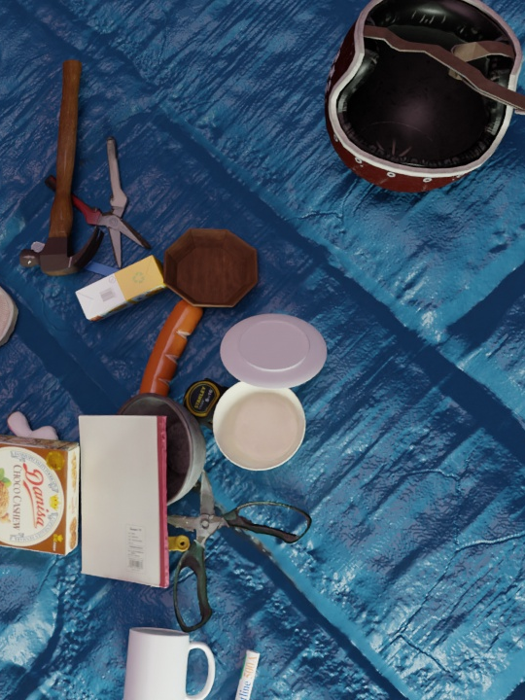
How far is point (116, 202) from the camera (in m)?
1.269
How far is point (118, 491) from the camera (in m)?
1.124
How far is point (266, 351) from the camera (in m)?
1.128
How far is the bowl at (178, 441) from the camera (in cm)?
113.6
